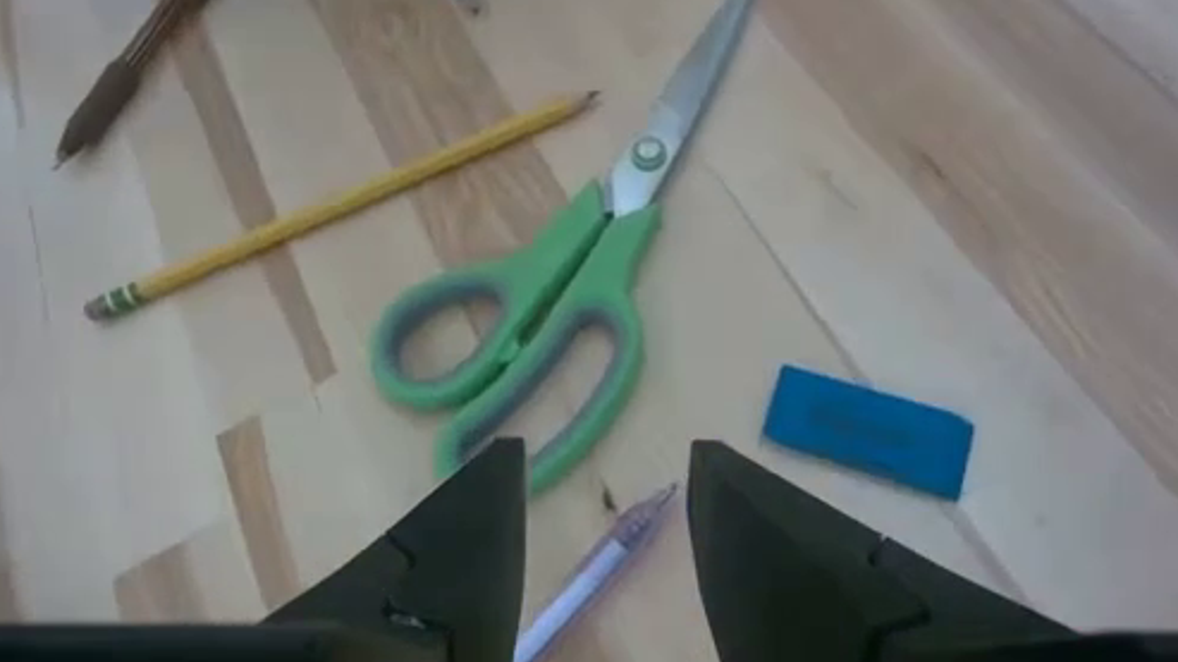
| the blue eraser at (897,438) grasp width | 2 centimeters. |
